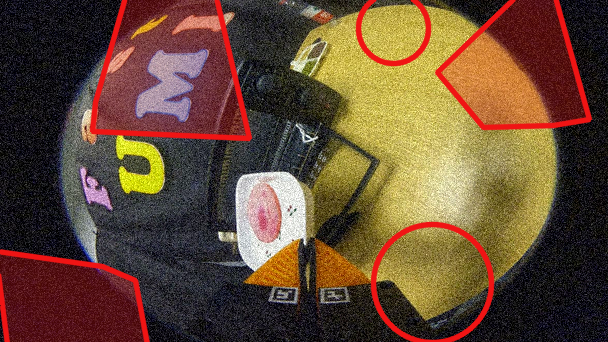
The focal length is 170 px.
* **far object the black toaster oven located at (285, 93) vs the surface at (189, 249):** surface at (189, 249)
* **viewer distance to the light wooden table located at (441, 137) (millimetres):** 135
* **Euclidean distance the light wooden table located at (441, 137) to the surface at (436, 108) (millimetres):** 41
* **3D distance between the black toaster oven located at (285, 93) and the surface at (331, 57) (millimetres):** 215
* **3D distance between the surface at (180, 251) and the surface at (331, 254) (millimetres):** 1206
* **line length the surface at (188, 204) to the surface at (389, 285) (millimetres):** 932
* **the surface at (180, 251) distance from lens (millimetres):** 780
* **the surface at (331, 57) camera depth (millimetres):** 300
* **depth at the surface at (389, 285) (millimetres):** 57
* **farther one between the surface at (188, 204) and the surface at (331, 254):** surface at (188, 204)
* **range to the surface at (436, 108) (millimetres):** 137
